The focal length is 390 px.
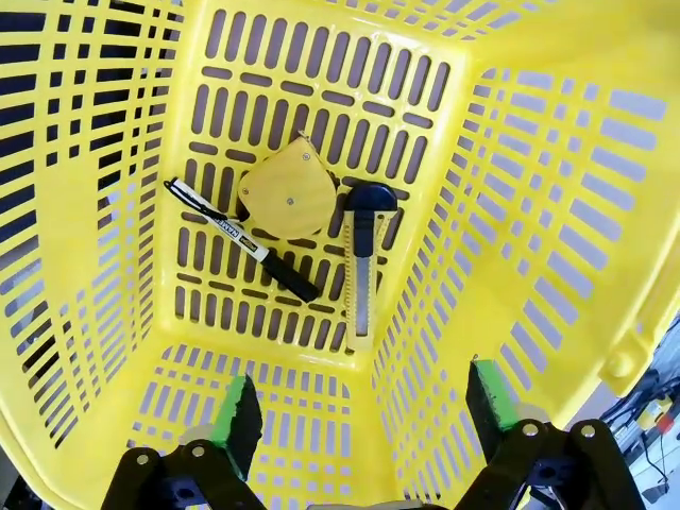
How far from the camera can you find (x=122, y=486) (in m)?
0.08

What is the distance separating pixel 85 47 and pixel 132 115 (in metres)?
0.06

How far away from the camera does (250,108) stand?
0.24m

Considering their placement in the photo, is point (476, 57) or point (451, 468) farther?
point (476, 57)

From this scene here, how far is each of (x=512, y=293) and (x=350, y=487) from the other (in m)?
0.18

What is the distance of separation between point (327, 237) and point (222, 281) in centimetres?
9.3

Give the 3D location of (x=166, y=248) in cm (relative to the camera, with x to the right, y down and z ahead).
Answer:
(-13.5, -0.8, 28.1)

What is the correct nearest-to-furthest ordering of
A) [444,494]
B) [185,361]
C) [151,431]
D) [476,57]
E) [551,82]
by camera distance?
[551,82] < [444,494] < [476,57] < [151,431] < [185,361]

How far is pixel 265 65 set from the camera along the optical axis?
224mm

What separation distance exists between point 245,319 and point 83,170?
18.9cm

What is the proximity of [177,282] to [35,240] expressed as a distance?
164 mm

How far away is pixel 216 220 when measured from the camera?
0.26 metres

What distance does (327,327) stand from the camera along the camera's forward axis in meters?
0.32

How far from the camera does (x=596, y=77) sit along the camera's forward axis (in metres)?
0.12

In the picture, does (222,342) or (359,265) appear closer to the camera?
(359,265)

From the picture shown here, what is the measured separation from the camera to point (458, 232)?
0.736 feet

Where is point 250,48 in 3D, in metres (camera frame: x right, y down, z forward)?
(-0.057, -0.136, 0.218)

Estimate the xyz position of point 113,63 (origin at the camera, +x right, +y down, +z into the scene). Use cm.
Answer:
(-11.1, -9.6, 14.8)

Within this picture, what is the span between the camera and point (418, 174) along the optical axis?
26.1cm

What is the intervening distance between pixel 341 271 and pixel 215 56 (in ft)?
0.59

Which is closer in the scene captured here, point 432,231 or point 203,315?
point 432,231

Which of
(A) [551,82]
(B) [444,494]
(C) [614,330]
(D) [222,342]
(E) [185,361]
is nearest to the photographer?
(C) [614,330]

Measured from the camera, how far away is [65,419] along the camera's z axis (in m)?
0.18
